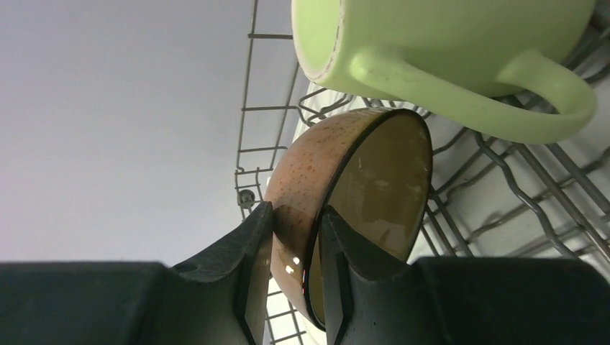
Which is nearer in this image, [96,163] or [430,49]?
[430,49]

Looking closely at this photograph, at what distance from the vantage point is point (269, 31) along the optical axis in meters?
0.34

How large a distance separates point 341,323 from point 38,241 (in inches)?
27.36

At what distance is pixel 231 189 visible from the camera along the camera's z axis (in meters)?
0.60

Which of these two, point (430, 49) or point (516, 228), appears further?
point (516, 228)

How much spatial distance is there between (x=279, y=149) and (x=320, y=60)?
0.39 meters

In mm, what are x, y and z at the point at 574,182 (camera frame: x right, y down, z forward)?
(124, 5, 140)

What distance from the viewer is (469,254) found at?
0.20 metres

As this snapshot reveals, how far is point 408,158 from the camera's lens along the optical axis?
0.647ft

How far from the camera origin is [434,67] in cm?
11.0

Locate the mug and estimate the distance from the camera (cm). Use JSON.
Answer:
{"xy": [446, 44], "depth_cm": 10.6}

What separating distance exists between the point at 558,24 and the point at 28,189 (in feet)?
1.95

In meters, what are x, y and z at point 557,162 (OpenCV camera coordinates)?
(0.121, -0.005, 0.146)

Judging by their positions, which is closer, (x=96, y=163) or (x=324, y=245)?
(x=324, y=245)

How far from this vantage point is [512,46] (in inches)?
4.35

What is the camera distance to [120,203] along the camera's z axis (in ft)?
1.77

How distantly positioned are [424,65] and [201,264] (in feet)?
0.31

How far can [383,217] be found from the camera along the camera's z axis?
0.694 ft

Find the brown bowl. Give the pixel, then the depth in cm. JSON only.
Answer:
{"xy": [360, 180], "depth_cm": 20.4}
